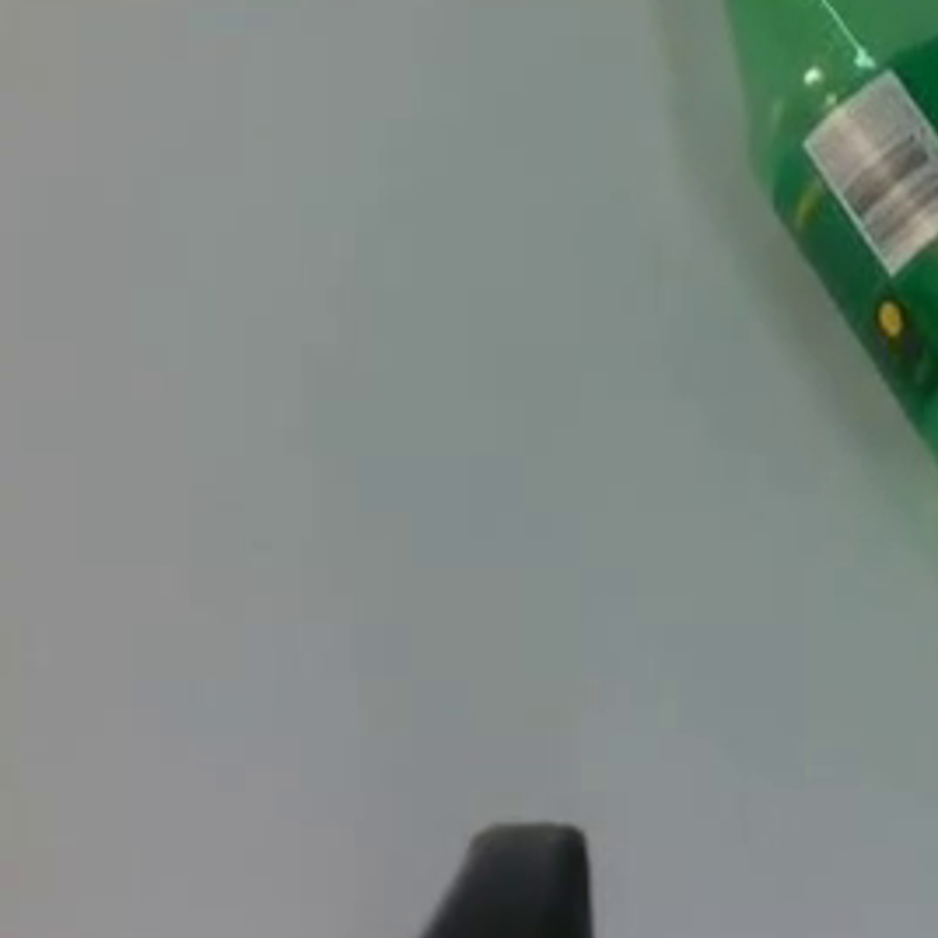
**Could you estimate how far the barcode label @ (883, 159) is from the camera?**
The depth is 38 centimetres.

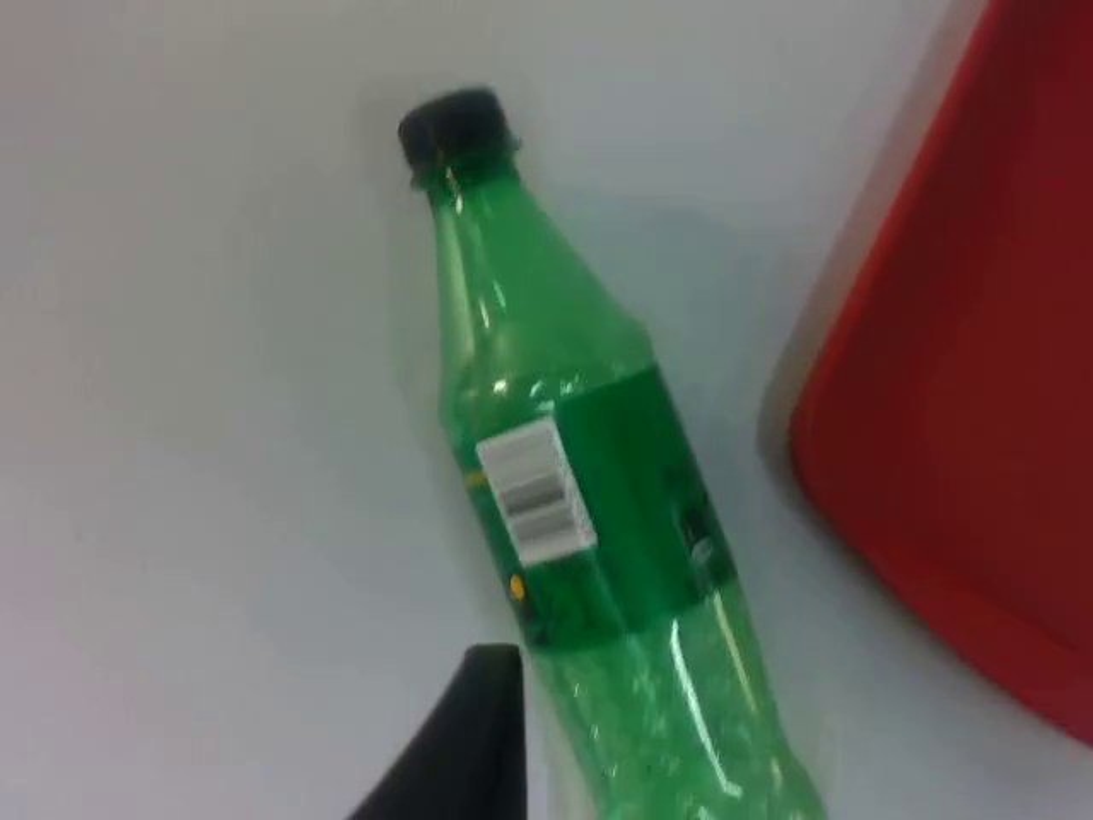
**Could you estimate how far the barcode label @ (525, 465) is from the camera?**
The depth is 27 centimetres.

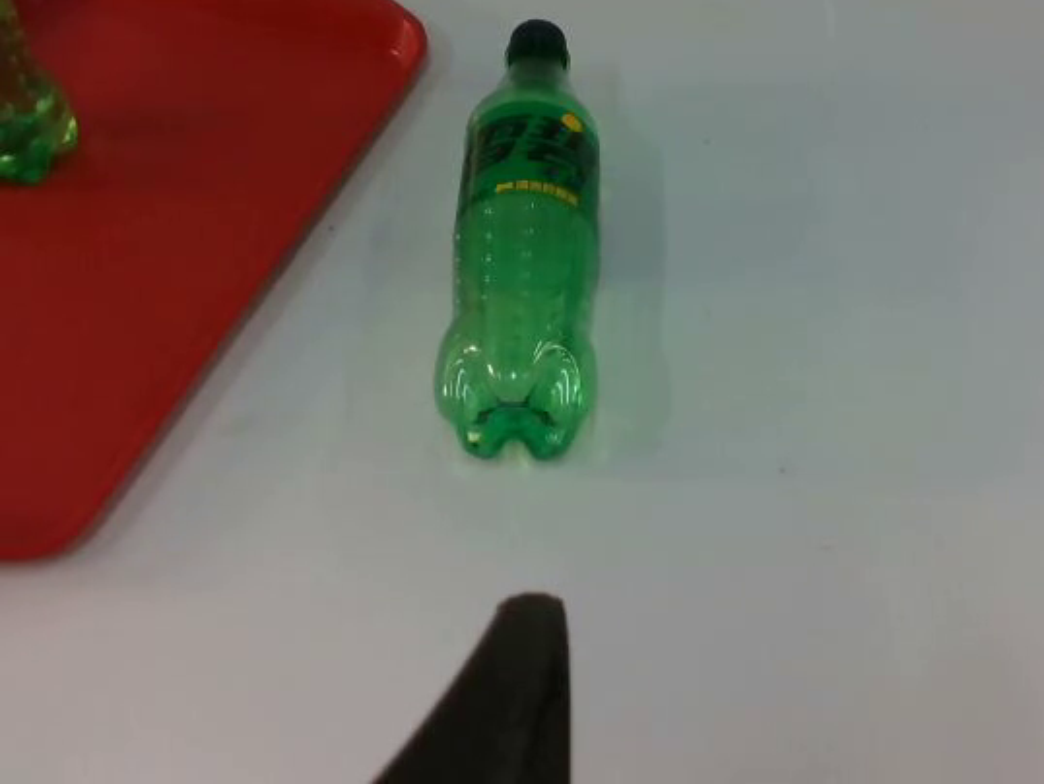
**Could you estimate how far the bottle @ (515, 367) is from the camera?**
The depth is 44 centimetres.

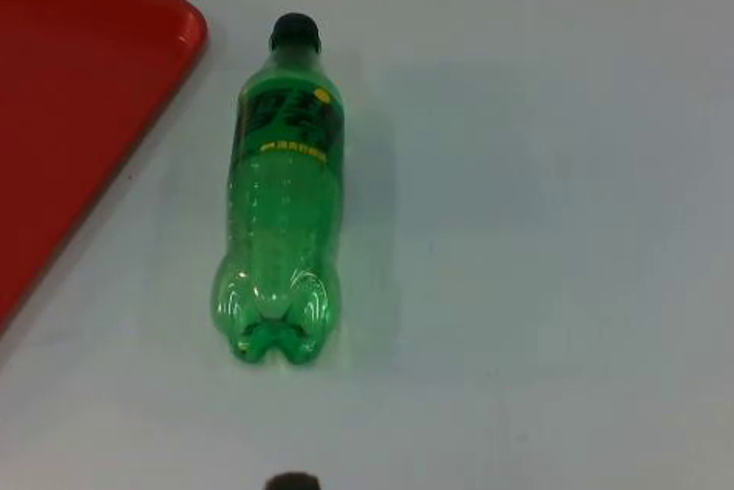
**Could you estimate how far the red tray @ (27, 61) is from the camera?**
The depth is 63 centimetres.

